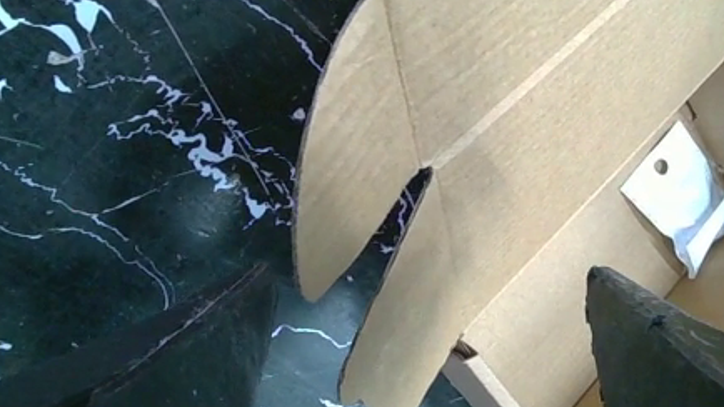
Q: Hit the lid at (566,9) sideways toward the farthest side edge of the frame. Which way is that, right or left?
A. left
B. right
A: A. left
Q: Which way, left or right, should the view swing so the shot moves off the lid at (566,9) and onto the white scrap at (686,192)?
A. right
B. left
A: A. right
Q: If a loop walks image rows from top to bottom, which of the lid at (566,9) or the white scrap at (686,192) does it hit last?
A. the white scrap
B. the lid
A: A. the white scrap
